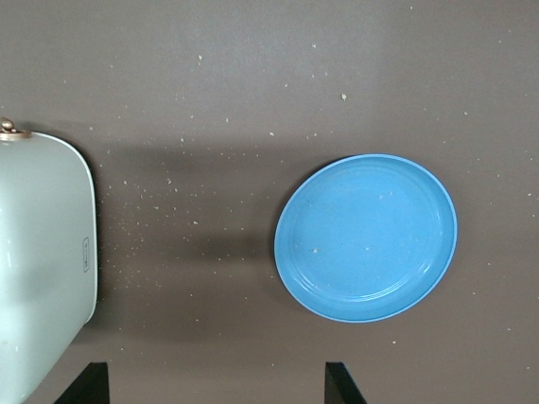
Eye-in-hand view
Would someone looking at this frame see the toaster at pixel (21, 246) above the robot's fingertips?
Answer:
yes
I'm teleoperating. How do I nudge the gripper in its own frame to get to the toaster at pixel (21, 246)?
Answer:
left: 15.2 centimeters, up: 4.2 centimeters, forward: 10.8 centimeters
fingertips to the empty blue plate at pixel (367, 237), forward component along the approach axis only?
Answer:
25.6 centimeters
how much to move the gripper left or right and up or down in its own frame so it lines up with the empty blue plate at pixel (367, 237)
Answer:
right: 15.3 centimeters, up: 3.3 centimeters
